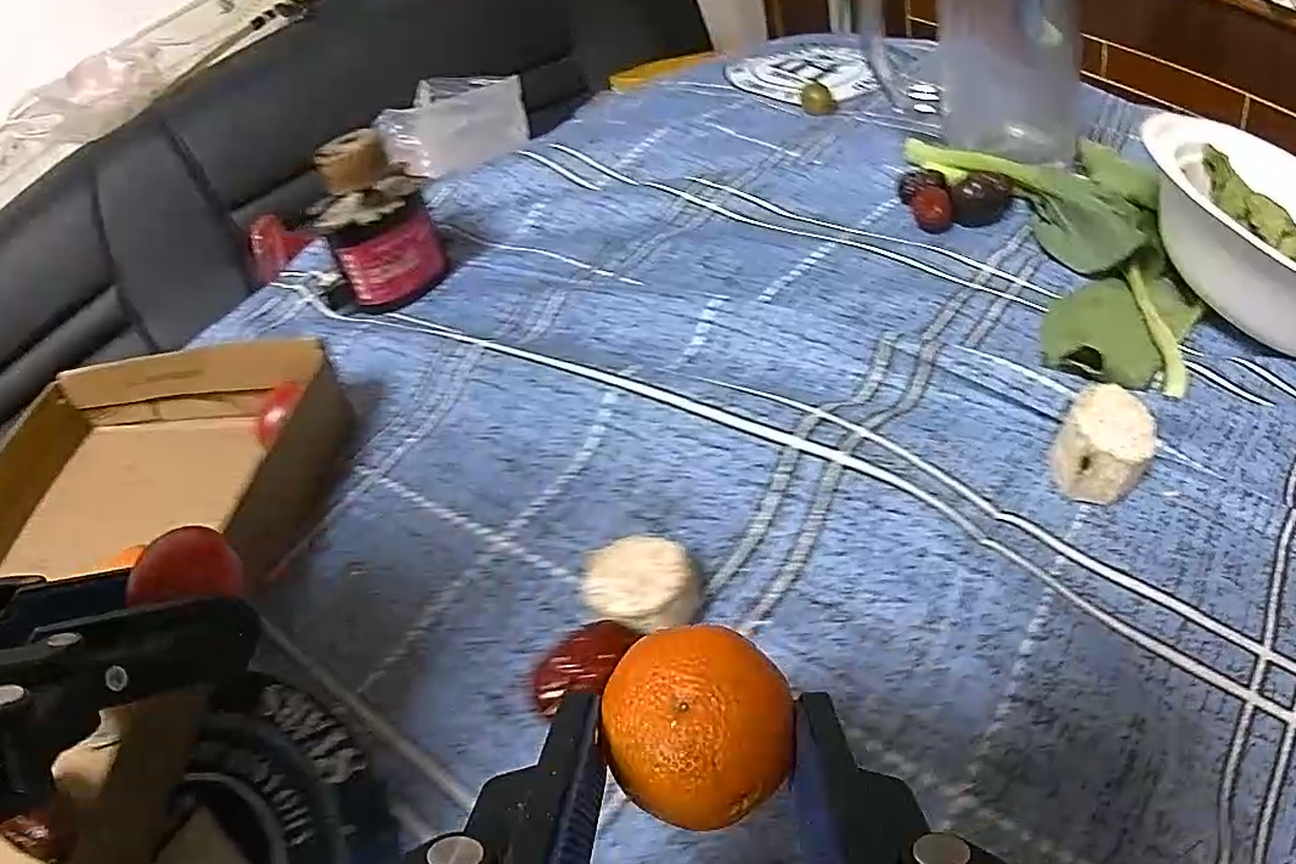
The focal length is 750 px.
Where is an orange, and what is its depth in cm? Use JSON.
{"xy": [697, 729], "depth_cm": 10.4}
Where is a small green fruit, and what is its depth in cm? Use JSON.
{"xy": [818, 100], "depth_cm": 42.8}
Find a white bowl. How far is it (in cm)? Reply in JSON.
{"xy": [1280, 292], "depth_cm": 20.5}
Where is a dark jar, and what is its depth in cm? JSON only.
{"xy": [384, 249], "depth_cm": 32.3}
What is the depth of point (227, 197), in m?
0.87
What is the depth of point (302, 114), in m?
0.88
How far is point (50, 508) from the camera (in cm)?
27.3
